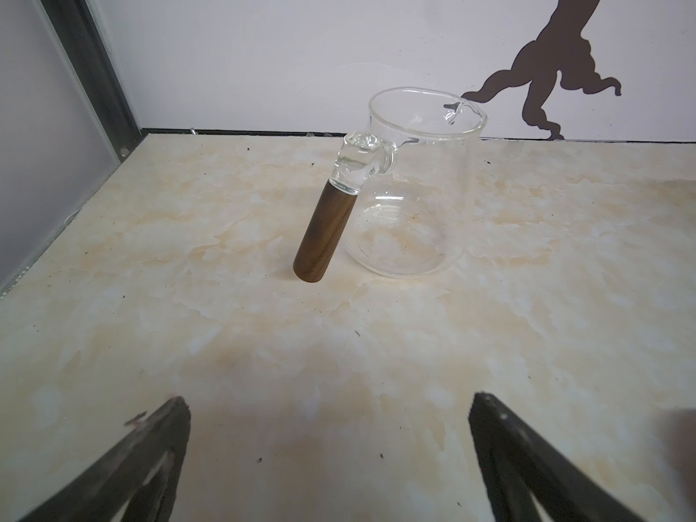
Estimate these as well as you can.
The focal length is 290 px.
Give the depth of the wooden handle at (325, 232) relative to the camera.
A) 96mm
B) 175mm
C) 318mm

B

How far do you reckon the spot at (349, 403) is from the wooden handle at (325, 232)?
A) 96mm
B) 45mm

A

What is the distance between the spot at (564, 168) and the spot at (405, 343), measured point to point?
A) 190mm
B) 327mm

B

What distance is there between the spot at (661, 464) and the spot at (515, 486)?
A) 72mm
B) 729mm
C) 336mm
D) 155mm

D

What depth does the camera see the spot at (661, 464) at?
A) 1349mm
B) 340mm
C) 677mm
D) 171mm

D

Which one's nearer, the spot at (564, 168) or the spot at (405, 343)?
A) the spot at (405, 343)
B) the spot at (564, 168)

A

How long would a straight line from the spot at (344, 395) to the spot at (11, 426) be?
A) 97mm
B) 184mm

B

